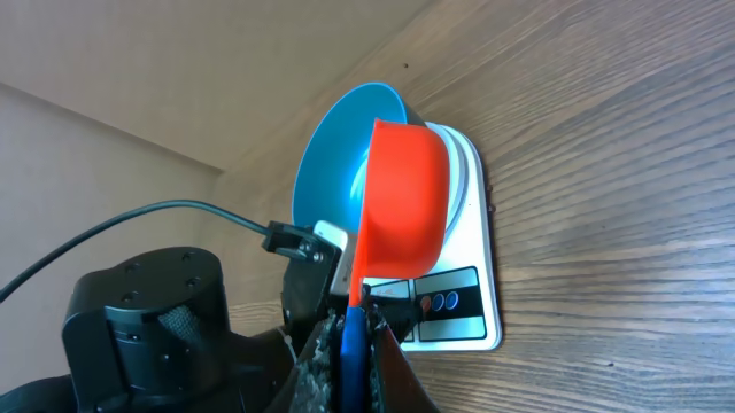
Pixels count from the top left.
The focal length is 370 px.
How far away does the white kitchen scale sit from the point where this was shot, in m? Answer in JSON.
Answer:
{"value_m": 0.302}
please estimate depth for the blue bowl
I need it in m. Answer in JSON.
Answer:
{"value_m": 0.412}
